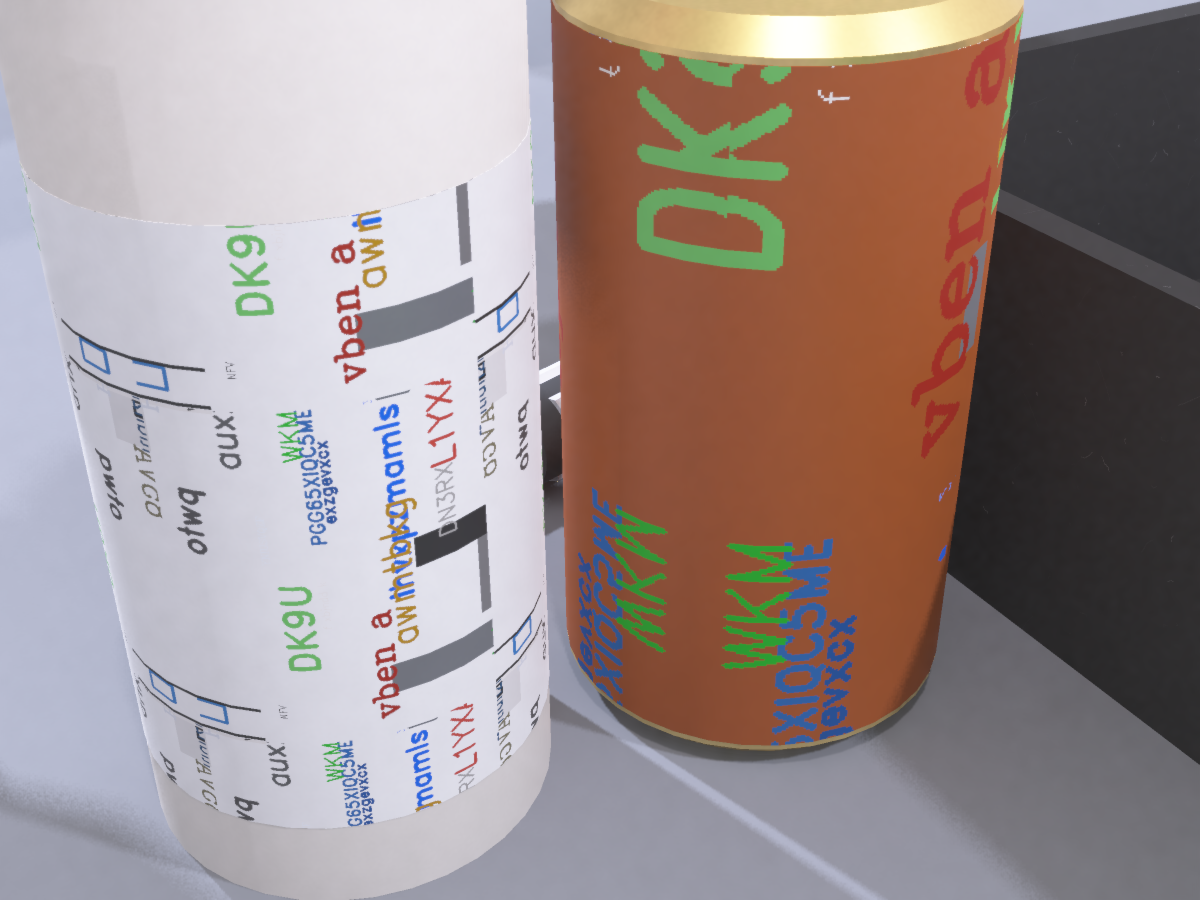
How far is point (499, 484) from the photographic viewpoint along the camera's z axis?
20.8cm

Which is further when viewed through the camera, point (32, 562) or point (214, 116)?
point (32, 562)

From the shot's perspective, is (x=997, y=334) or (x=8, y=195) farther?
(x=8, y=195)

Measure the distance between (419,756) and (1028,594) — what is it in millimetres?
120

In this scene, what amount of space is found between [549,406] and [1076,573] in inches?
4.27

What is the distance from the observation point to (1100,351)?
0.246 metres

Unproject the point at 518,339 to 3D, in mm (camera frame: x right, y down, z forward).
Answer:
(-11, -15, 203)

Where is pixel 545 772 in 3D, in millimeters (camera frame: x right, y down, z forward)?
(-9, 52, 250)

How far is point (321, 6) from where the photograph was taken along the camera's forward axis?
0.164 metres

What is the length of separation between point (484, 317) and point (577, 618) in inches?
3.27

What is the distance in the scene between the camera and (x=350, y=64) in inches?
6.52

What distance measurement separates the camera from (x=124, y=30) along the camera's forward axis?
6.42 inches

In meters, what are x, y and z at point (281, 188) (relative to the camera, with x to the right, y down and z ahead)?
(-0.035, -0.029, 0.170)

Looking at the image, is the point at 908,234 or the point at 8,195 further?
the point at 8,195

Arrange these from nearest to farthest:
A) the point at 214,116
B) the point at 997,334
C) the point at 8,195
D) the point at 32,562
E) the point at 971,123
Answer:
1. the point at 214,116
2. the point at 971,123
3. the point at 997,334
4. the point at 32,562
5. the point at 8,195

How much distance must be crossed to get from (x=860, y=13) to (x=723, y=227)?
3.2 centimetres

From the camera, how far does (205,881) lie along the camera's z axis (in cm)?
23.2

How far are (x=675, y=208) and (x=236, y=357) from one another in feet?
0.202

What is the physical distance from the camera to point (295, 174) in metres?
0.169

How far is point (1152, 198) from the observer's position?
1.230 feet

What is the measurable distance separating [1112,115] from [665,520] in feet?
0.608

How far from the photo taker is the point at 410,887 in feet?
0.756

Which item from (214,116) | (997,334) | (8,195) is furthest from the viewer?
(8,195)
